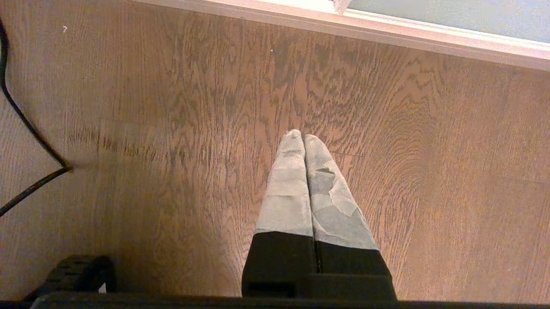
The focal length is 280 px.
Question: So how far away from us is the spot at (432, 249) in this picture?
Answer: 59.7 centimeters

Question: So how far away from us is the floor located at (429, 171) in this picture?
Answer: 57.1 centimeters

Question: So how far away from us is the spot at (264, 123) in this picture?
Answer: 54.2 centimeters

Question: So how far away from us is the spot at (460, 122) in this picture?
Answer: 55.7 centimeters

